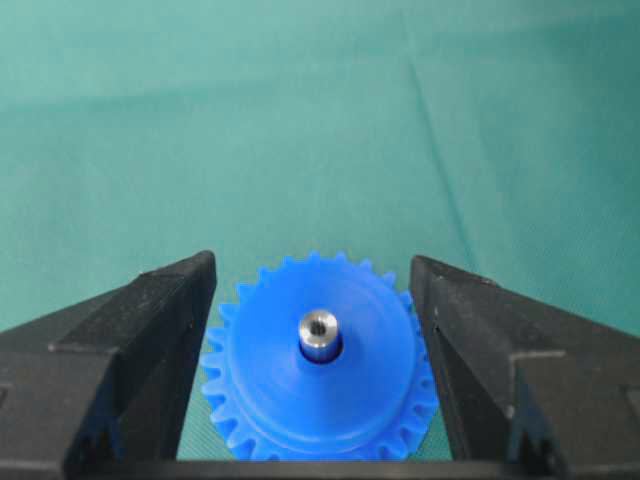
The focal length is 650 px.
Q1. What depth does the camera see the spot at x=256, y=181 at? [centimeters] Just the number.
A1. 28.4

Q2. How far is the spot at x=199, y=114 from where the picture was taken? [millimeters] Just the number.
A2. 303

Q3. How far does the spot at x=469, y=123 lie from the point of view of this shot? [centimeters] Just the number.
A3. 29.7

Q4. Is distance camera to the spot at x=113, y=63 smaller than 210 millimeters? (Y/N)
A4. N

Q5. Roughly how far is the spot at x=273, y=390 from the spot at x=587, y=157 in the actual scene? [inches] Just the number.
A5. 7.1

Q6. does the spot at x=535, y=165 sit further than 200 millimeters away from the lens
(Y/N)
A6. Y

